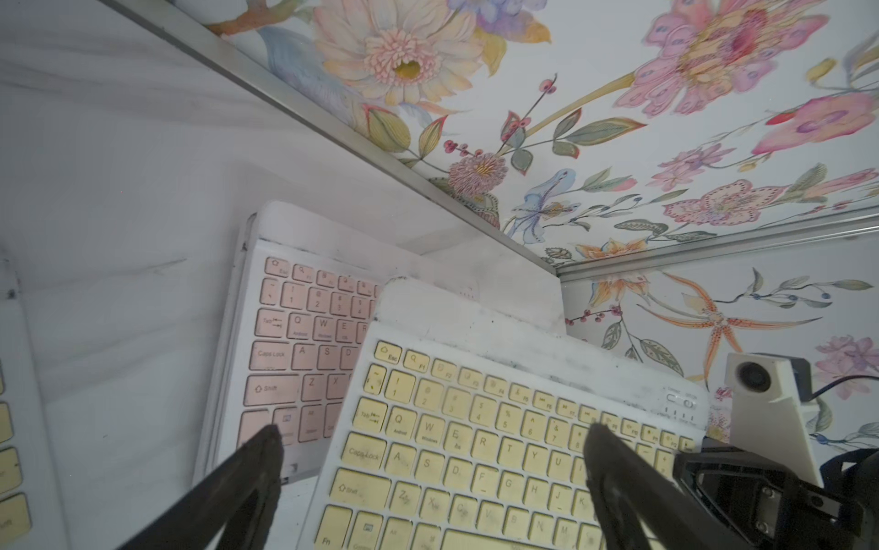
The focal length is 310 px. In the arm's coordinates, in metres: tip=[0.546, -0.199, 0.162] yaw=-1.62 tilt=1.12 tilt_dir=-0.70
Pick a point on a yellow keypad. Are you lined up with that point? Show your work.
Yellow keypad: at (389, 352)
Spot straight below the gripper: (266, 418)
Error right in the image ≈ 0.024 m
Error up in the image ≈ 0.029 m
Image right, in the arm's axes = (cos(yaw), sin(yaw)) = (cos(-1.62), sin(-1.62)) = (-0.049, -0.999)
Image up, in the arm's axes = (-sin(yaw), cos(yaw)) = (0.999, -0.049)
Move = error right × image right + error up × image up = 0.024 × (-0.049, -0.999) + 0.029 × (0.999, -0.049) = (0.028, -0.025) m
New position = tip + move = (0.546, -0.199) + (0.028, -0.025) = (0.574, -0.224) m
Length of the move = √(0.028² + (-0.025)²) = 0.038 m
Lined up (within 0.02 m)? 0.038 ≥ 0.02, so no
